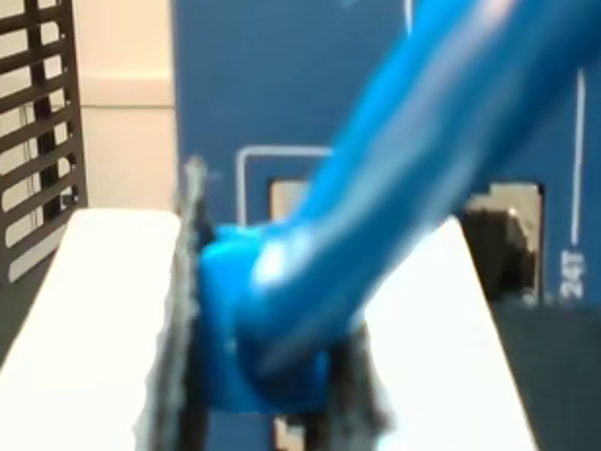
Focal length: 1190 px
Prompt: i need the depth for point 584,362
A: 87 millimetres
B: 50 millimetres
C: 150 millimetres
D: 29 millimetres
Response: A

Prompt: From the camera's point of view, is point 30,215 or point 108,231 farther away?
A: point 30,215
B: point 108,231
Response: A

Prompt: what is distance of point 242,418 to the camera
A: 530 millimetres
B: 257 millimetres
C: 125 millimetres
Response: C

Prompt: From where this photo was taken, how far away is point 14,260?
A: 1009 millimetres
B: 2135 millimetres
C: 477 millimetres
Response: C

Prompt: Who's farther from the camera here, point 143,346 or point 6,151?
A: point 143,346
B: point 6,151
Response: B

